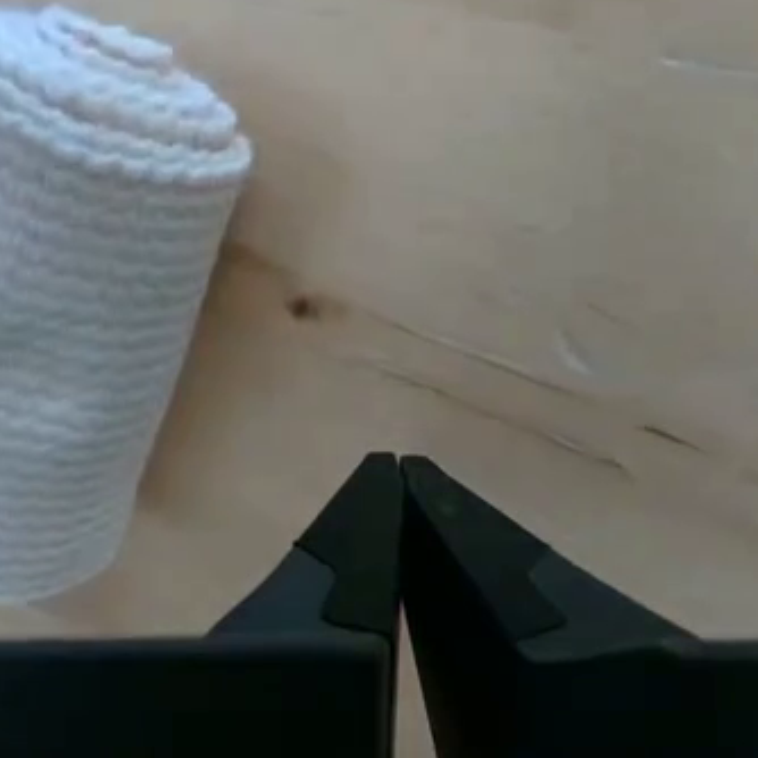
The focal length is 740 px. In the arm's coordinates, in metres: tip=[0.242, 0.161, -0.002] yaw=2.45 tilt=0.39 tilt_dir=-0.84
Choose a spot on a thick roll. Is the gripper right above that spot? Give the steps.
Thick roll: at (10, 334)
Going straight down, the gripper lands at: (418, 456)
Error right in the image ≈ -0.054 m
Error up in the image ≈ 0.021 m
Image right, in the arm's axes = (cos(yaw), sin(yaw)) = (cos(2.45), sin(2.45)) = (-0.770, 0.638)
Image up, in the arm's axes = (-sin(yaw), cos(yaw)) = (-0.638, -0.770)
Move = error right * image right + error up * image up = -0.054 * (-0.770, 0.638) + 0.021 * (-0.638, -0.770) = (0.028, -0.051) m
New position = tip + move = (0.242, 0.161) + (0.028, -0.051) = (0.270, 0.110) m
Distance to move = sqrt(0.028^2 + (-0.051)^2) = 0.058 m
Lined up (within 0.02 m)? 0.058 >= 0.02, so no
